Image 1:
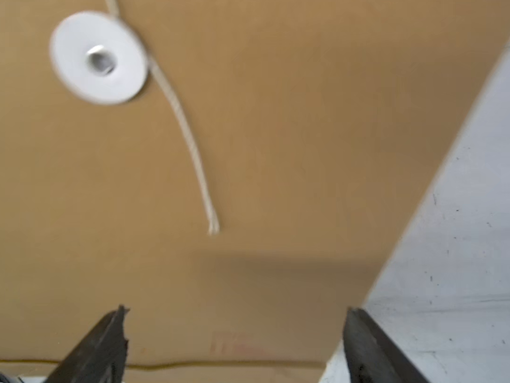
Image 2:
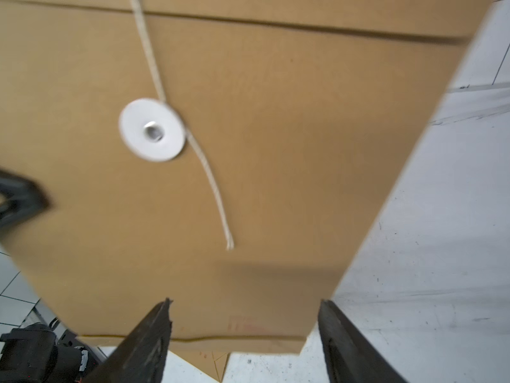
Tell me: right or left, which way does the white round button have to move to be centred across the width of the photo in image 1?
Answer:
Right.
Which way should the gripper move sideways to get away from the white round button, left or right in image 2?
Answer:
Right.
